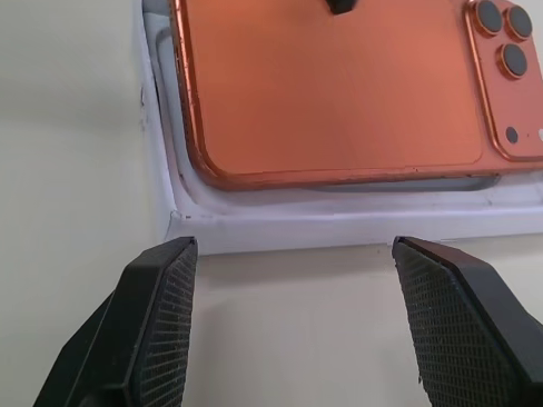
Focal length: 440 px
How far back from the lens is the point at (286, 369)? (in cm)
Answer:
11.5
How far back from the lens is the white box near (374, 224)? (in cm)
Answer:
14.3
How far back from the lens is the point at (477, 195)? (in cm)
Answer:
16.7
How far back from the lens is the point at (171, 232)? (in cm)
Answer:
11.8
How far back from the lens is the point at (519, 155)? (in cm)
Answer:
16.5
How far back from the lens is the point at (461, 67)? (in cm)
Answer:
16.7
